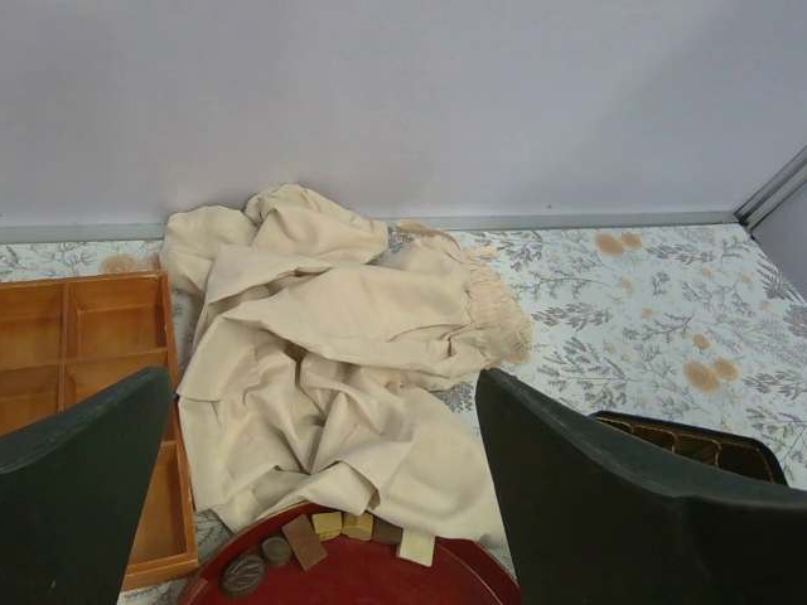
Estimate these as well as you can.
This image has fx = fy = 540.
sideways alignment to the wooden tray seen at (11, 349): left: 0.283 m
lens-to-wooden tray seen at (11, 349) distance: 0.480 m
fingertip distance (the red plate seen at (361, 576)): 0.324 m
the cloth seen at (334, 334) depth along approach from the jaw tips: 0.212 m
gripper lateral delta to the cloth seen at (334, 334): right: 0.004 m
